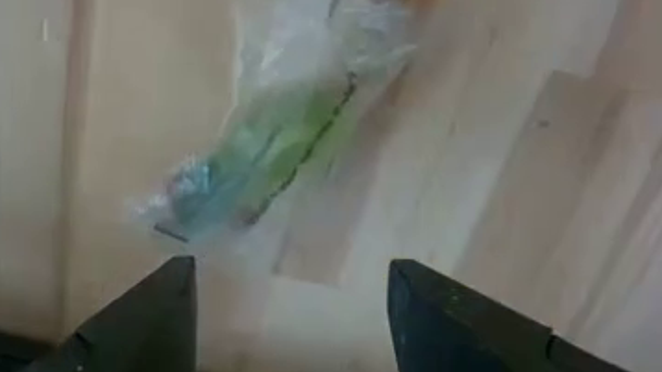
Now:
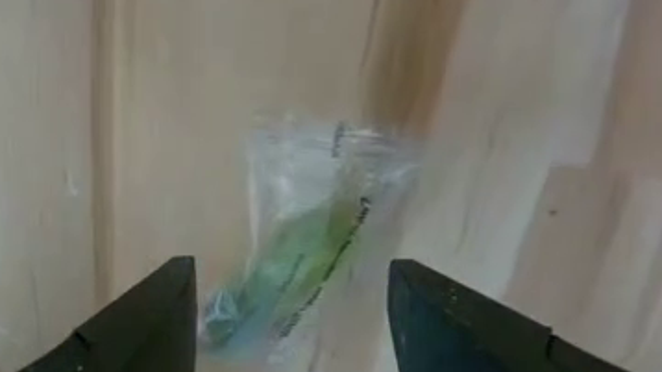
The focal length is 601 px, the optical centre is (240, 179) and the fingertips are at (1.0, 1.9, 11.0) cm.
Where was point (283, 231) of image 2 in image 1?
[263, 100]
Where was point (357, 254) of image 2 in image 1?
[338, 141]
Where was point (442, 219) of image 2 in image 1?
[431, 115]
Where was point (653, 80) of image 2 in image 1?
out of view
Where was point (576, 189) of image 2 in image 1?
[571, 101]
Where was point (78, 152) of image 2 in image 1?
out of view
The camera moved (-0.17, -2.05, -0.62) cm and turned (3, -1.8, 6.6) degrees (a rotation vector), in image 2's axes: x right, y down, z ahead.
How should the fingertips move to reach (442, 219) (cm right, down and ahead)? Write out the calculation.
Match in image 1: (431, 115)
Lens distortion: small
Without the rotation = (431, 115) rotated by (-3, 1.8, -6.6) degrees = (444, 123)
Parallax in y = 123 - 219 = -96 px
Pixels from centre = 123 - 179 = -56 px
Depth = (focal length * move down - pixels from centre * move ahead) / parallax = (601 * (-2.05) - (-56) * (-0.62)) / (-96) = (-1232.05 - 34.72) / (-96) = -1266.77 / (-96) = 13.2 cm
Right of the camera = (x - centre x) * depth / focal length = (442 - 240) * 13.2 / 601 = 4.4 cm
Down from the camera = (y - centre y) * depth / focal length = (219 - 179) * 13.2 / 601 = 0.9 cm
Offset = (right, down, depth) - fingertips = (4.4, 0.9, 13.2) - (1.0, 1.9, 11.0) = (3.4, -1.0, 2.2) cm
If I closed now, would that point be between the fingertips? no
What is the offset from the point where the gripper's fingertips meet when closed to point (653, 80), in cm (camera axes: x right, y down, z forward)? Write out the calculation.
Match in image 1: out of view, so can't triangulate
Estimated depth: about 11.8 cm
Right of the camera = (x - centre x) * depth / focal length = (653 - 240) * 11.8 / 601 = 8.1 cm
Down from the camera = (y - centre y) * depth / focal length = (80 - 179) * 11.8 / 601 = -1.9 cm
Offset = (right, down, depth) - fingertips = (8.1, -1.9, 11.8) - (1.0, 1.9, 11.0) = (7.1, -3.8, 0.8) cm
If I closed now, would that point be between the fingertips? no
